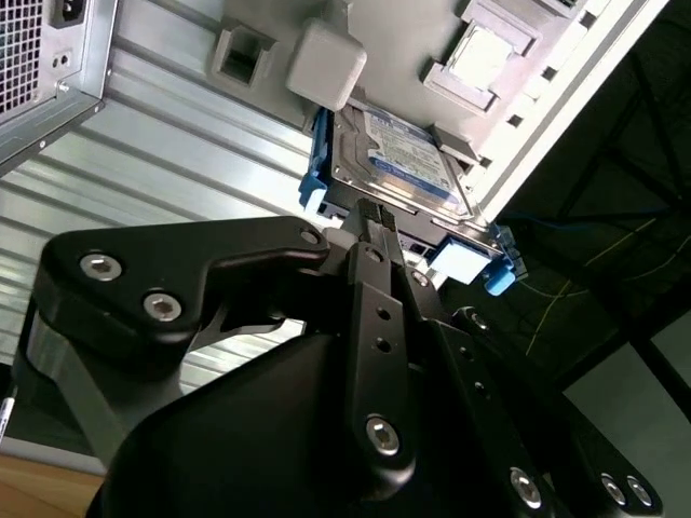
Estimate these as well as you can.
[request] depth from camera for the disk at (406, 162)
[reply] The depth is 25.2cm.
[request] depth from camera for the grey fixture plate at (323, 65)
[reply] The depth is 17.7cm.
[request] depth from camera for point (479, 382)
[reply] The depth is 8.7cm.
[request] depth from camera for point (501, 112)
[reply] The depth is 32.5cm.
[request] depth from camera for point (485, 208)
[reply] The depth is 38.4cm.
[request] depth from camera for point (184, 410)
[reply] The depth is 6.2cm.
